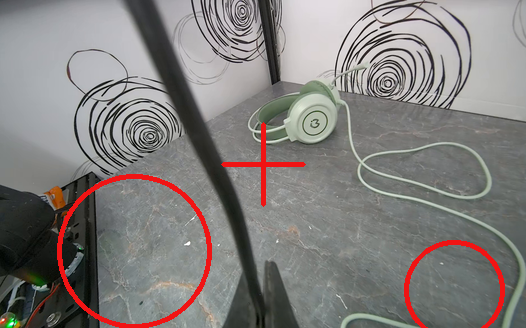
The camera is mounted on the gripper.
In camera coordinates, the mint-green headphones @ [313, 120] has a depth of 38.7 cm.
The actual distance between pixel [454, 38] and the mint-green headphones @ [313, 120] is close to 33.1 cm.
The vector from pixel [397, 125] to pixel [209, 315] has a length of 47.4 cm.
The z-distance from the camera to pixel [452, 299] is 19.6 cm.
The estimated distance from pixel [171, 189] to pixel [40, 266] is 21.0 cm.
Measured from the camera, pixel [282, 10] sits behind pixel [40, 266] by 40.8 cm.
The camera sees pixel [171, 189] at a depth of 41.4 cm.
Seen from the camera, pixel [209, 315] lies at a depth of 22.7 cm.
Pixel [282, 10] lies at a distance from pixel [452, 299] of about 80.9 cm.
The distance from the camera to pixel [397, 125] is 41.4 cm.
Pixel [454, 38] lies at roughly 39.8 cm from the camera.
